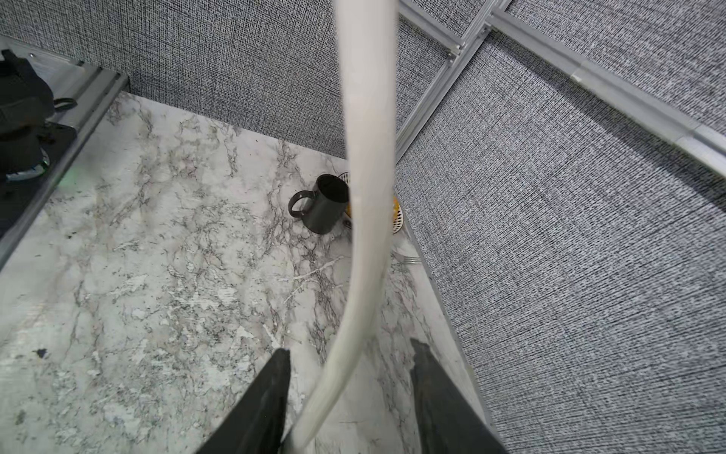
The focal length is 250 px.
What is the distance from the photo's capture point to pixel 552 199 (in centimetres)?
49.2

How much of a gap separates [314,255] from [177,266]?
9.17 inches

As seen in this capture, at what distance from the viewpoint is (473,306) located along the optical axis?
1.959 feet

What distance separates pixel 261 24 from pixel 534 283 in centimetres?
77.1

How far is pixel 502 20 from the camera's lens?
1.938ft

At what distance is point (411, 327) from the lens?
1.747ft

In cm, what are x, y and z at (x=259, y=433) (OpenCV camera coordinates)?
(-2.4, 4.9, 6.3)

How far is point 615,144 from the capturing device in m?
0.42

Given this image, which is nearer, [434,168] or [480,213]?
[480,213]

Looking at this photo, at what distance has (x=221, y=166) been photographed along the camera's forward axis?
546 mm

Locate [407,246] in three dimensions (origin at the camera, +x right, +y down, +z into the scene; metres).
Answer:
(0.146, 0.067, 0.697)

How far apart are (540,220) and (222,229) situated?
0.61m

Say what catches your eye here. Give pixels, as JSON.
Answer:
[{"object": "cord", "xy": [365, 220]}]

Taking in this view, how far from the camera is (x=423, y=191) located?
0.79 meters

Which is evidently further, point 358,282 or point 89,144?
point 89,144

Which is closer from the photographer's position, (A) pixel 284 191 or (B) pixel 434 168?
(A) pixel 284 191

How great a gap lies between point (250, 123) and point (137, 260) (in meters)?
0.47

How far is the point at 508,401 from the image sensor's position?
50.1cm
